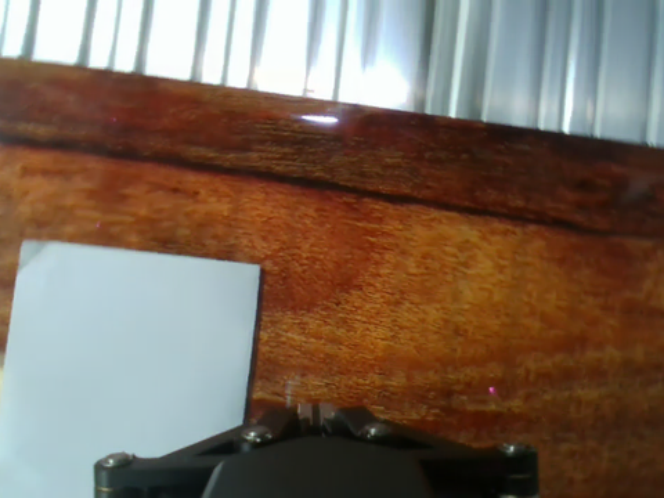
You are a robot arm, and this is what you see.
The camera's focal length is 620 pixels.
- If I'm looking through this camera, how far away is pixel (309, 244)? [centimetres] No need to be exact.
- 43 centimetres
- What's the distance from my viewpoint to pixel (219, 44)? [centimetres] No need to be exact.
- 44 centimetres
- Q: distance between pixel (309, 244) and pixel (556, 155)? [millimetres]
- 185 millimetres
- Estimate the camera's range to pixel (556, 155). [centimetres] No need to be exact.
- 44 centimetres
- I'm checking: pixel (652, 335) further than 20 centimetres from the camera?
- yes
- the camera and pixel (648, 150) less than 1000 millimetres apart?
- yes
